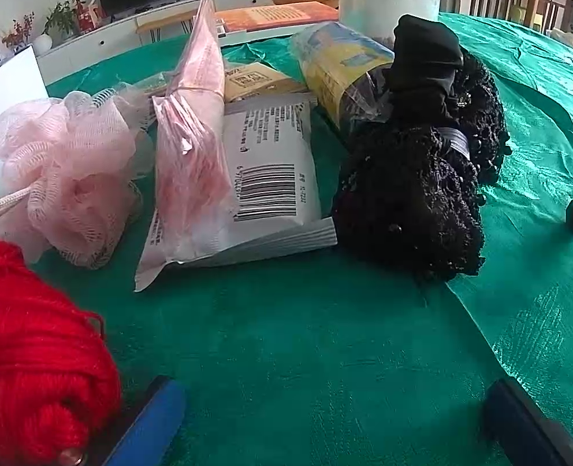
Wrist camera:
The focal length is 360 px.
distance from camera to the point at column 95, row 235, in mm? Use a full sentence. The point at column 95, row 235 is at a depth of 145 millimetres.
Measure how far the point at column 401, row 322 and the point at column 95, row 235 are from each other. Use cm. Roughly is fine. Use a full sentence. The actual distance between the point at column 401, row 322 and the point at column 95, row 235 is close to 13 centimetres.
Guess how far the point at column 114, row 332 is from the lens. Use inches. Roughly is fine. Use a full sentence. The z-distance from the camera to the point at column 114, row 332 is 5 inches.
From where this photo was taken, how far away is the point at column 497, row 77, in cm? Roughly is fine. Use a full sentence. The point at column 497, row 77 sits 29 centimetres from the camera.
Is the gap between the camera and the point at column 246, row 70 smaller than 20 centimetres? no
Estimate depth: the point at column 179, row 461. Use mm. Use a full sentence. Along the camera's viewing axis, the point at column 179, row 461 is 91 millimetres out.
